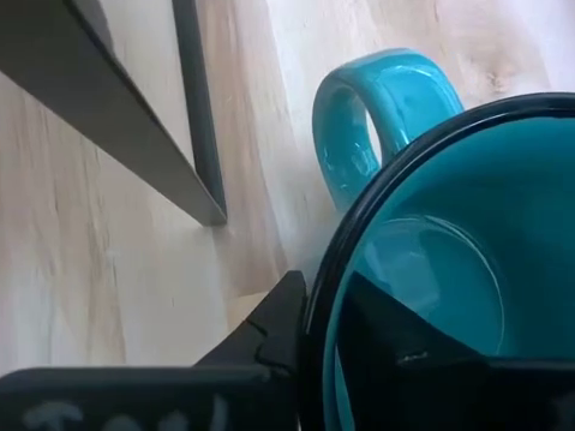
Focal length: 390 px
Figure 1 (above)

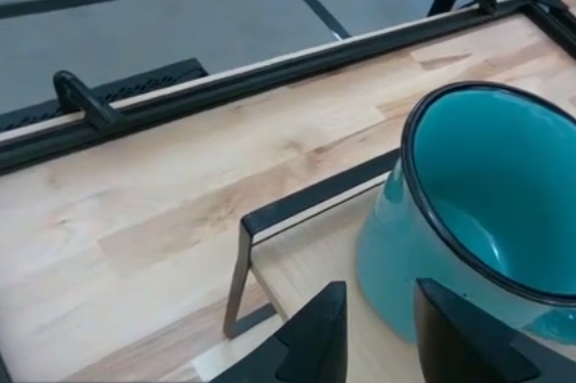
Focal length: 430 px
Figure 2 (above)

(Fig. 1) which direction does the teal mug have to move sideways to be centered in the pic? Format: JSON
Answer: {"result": "left"}
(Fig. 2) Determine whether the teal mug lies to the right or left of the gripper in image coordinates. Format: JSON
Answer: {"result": "right"}
